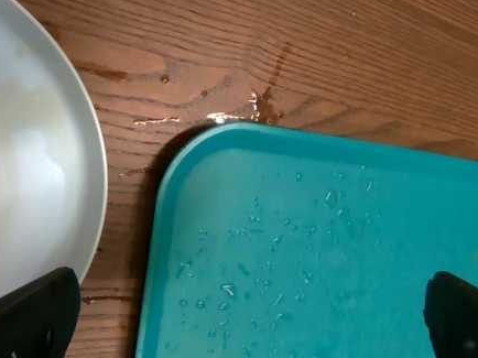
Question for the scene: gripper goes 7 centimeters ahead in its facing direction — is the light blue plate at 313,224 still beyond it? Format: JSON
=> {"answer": true}
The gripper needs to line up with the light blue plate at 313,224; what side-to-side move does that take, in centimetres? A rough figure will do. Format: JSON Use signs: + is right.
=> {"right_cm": 4}
